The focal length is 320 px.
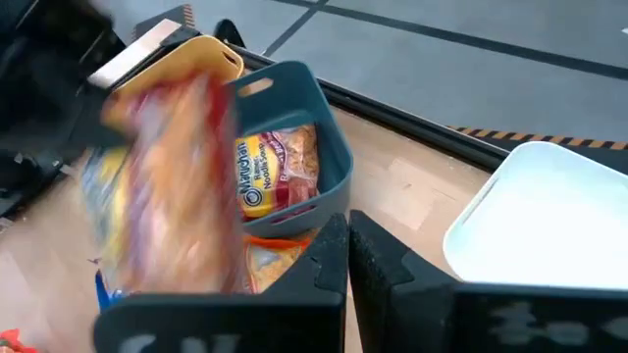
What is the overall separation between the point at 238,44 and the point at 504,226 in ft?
1.784

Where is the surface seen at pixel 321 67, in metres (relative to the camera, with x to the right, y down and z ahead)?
(0.035, -0.621, 1.818)

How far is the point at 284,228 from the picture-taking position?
33.3 cm

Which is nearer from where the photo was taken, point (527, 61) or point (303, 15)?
point (527, 61)

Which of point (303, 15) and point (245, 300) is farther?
point (303, 15)

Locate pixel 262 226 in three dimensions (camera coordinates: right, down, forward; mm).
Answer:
(-52, 51, 315)

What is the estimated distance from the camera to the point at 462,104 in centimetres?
144.6

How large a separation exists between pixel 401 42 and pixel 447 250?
1.715 meters

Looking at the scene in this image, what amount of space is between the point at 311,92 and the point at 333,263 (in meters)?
0.367

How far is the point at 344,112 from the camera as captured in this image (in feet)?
1.504

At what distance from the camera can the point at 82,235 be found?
1.448ft

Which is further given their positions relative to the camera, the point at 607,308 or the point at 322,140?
the point at 322,140

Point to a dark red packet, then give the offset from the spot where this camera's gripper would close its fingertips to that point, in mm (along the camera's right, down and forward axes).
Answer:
(280, 172), offset (-49, -23, 245)

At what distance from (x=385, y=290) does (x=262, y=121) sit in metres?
0.424

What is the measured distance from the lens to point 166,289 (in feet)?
0.516

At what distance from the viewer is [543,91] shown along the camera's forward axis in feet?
4.532

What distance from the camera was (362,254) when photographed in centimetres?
7.9

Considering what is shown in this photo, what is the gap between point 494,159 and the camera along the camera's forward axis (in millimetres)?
346
